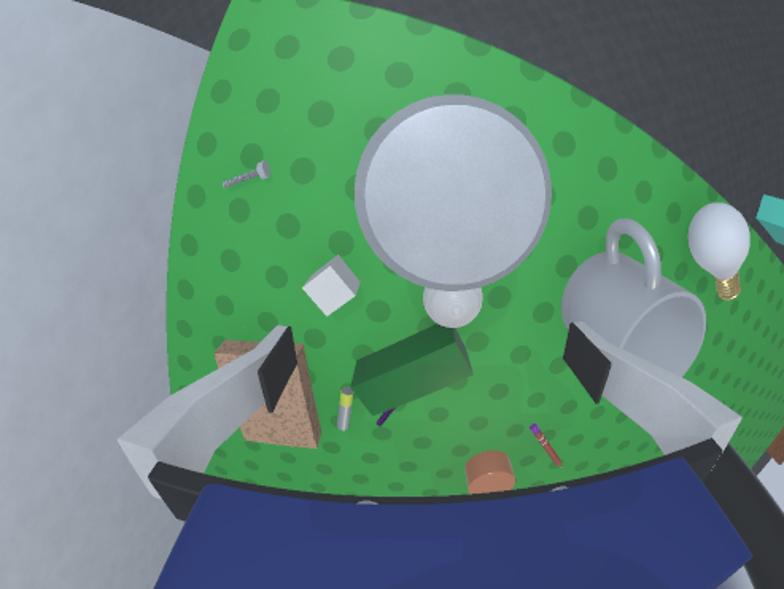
If the gripper were to line up with the ball at column 452, row 306, would it shift left or right?
1) right
2) left

1) right

Forward gap along the tool axis between gripper tips and the ball at column 452, row 306?
1) 80 millimeters
2) 37 millimeters

1) 80 millimeters

Give me the fingertip distance to the cube at column 331, row 285.
1) 313 millimeters
2) 111 millimeters
3) 526 millimeters
4) 187 millimeters

2) 111 millimeters

the depth at the mug at column 627, row 296?
1) 41 millimeters
2) 177 millimeters
3) 86 millimeters

2) 177 millimeters

For a straight-on approach to the battery at column 344, row 408, what lateral and vertical repositioning does the gripper need first?
1) 64 millimeters right / 127 millimeters down
2) 64 millimeters left / 127 millimeters down
3) 64 millimeters right / 127 millimeters up
4) 64 millimeters left / 127 millimeters up

2) 64 millimeters left / 127 millimeters down

Describe the move, relative to the hand, that would put the fingertips at the point at column 234, row 460.
1) 211 millimeters left / 238 millimeters down / 128 millimeters forward
2) 211 millimeters right / 238 millimeters up / 128 millimeters forward
3) 211 millimeters left / 238 millimeters up / 128 millimeters forward
4) 211 millimeters right / 238 millimeters down / 128 millimeters forward

1) 211 millimeters left / 238 millimeters down / 128 millimeters forward

gripper to the box at column 291, row 408: go left or go right?
1) left
2) right

1) left

the can at column 452, row 193 less than 37 millimeters from the end effector fingertips
1) Yes
2) No

2) No

